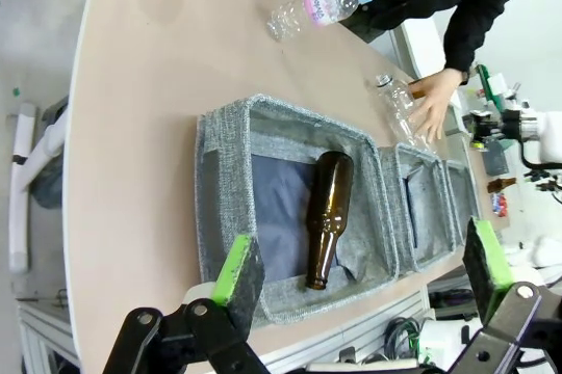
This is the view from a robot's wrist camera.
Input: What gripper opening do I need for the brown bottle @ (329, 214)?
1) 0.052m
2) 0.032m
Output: 1) 0.052m
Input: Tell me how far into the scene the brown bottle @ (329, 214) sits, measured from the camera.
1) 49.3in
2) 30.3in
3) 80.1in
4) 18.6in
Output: 4) 18.6in
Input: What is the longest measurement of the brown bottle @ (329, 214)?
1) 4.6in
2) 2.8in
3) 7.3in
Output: 3) 7.3in
